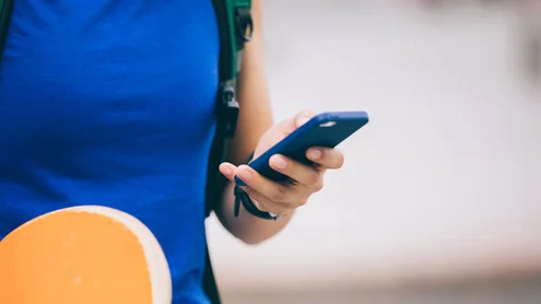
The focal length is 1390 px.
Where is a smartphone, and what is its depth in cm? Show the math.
Location: (308, 139)
Edge pixels: (236, 179), (364, 112)
Size in pixels = sqrt((364 - 236)^2 + (179 - 112)^2) = 144 px
True size ≈ 12.8 cm
Distance = focal length * true size / size in pixels = 1390 * 12.8 / 144 = 123.6 cm
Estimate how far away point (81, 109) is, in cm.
130.3
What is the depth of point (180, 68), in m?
1.353
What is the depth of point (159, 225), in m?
1.364
